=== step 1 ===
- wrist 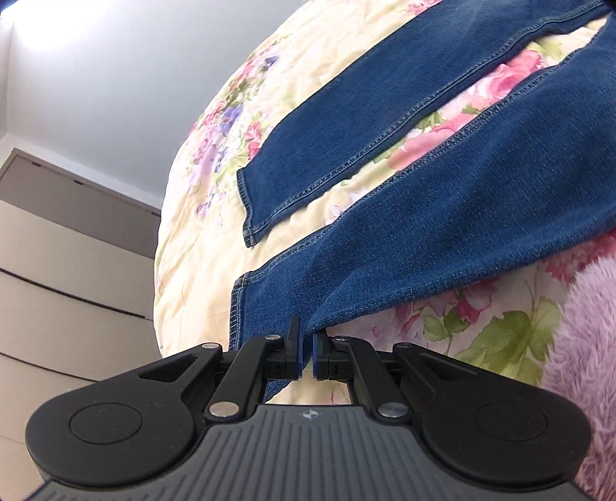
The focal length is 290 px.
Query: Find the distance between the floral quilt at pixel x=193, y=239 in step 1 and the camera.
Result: 0.515 m
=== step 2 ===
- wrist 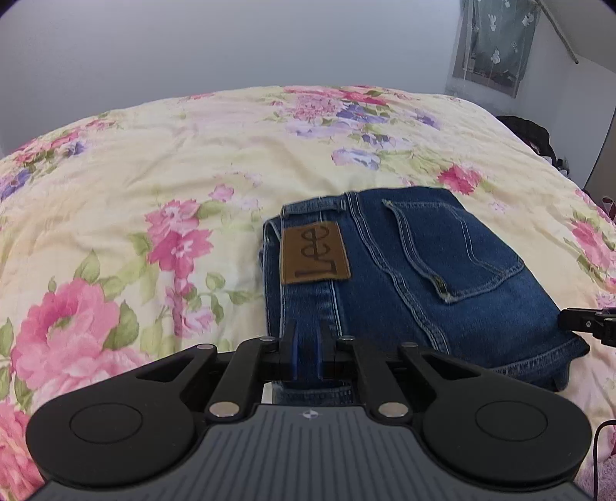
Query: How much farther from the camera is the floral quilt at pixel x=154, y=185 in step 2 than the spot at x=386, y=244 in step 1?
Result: 0.143 m
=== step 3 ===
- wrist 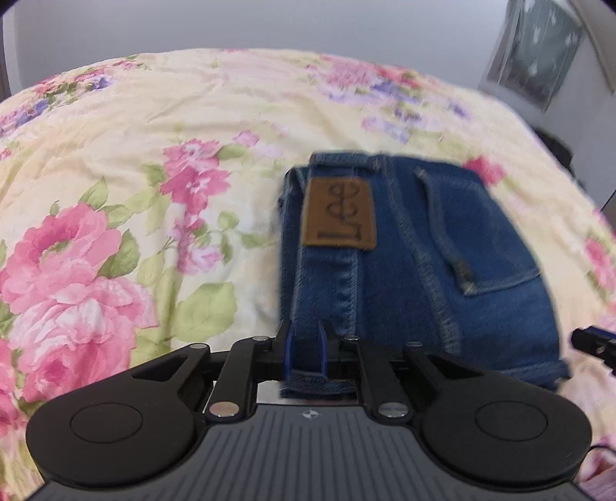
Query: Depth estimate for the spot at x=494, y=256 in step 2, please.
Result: 0.237 m
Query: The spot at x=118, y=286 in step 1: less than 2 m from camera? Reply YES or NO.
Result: YES
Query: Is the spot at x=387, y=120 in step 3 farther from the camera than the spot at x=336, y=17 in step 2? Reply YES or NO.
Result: NO
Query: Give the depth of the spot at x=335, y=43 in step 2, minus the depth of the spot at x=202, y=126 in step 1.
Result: 0.643 m
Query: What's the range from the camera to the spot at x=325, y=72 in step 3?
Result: 0.544 m
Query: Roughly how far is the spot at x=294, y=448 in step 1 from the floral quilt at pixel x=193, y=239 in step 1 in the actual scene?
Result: 0.520 m
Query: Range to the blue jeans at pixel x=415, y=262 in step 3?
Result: 0.196 m
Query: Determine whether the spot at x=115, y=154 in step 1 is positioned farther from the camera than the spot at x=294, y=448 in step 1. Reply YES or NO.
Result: YES
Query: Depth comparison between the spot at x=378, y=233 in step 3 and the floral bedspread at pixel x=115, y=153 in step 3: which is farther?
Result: the floral bedspread at pixel x=115, y=153 in step 3
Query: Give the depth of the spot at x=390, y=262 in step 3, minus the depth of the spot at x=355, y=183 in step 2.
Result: -0.171 m
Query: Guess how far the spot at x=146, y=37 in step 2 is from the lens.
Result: 1.154 m
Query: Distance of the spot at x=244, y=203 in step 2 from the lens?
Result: 0.335 m
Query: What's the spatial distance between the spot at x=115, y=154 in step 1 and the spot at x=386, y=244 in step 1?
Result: 2.807 m
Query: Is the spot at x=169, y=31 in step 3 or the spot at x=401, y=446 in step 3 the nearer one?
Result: the spot at x=401, y=446 in step 3
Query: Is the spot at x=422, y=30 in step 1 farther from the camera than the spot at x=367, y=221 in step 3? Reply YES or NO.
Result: YES
